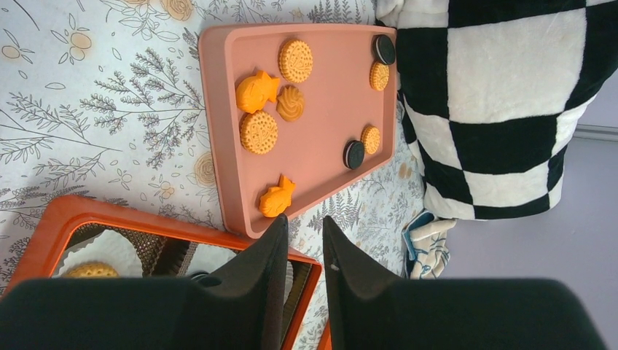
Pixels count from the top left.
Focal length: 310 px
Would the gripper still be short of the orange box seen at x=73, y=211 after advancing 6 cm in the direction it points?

no

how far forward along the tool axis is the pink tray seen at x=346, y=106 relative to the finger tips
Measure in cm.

30.6 cm

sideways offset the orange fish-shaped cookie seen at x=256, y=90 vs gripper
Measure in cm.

left by 5.4 cm

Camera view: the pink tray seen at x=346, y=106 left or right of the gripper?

right

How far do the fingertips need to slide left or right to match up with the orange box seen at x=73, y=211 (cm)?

left by 16.5 cm

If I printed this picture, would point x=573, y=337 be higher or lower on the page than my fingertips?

lower

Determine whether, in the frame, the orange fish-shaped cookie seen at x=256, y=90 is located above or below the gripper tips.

above

